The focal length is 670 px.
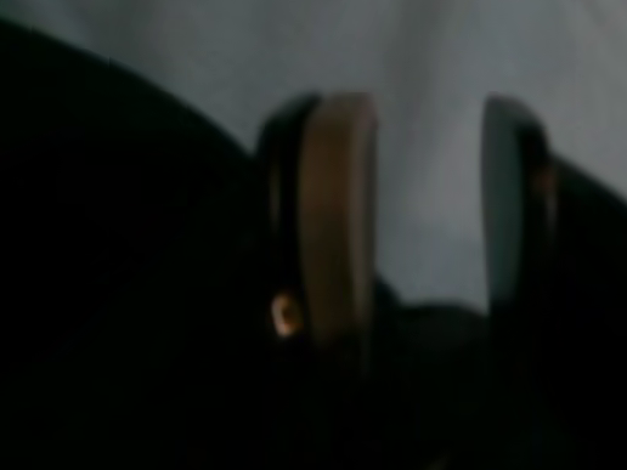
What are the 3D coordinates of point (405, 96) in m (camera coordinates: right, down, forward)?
(0.025, -0.038, 0.176)

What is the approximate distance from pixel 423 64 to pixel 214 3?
0.189 feet

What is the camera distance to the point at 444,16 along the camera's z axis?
0.571 ft

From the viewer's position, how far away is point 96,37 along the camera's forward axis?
18.2cm

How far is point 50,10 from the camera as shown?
0.18 metres

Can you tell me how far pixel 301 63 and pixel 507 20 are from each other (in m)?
0.06

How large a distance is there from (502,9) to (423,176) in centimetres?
5.1

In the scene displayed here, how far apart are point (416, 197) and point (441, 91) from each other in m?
0.03

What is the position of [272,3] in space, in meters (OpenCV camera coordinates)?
(-0.010, -0.062, 0.177)

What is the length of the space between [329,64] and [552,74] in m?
0.06

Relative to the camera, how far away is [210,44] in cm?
17.9

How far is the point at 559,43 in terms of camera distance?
6.77 inches

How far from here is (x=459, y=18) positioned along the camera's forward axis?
6.84 inches

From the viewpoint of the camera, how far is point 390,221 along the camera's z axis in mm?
178

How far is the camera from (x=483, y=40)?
0.17 metres

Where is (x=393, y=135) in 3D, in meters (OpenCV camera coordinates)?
(0.022, -0.027, 0.177)

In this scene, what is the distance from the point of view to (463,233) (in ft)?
0.58
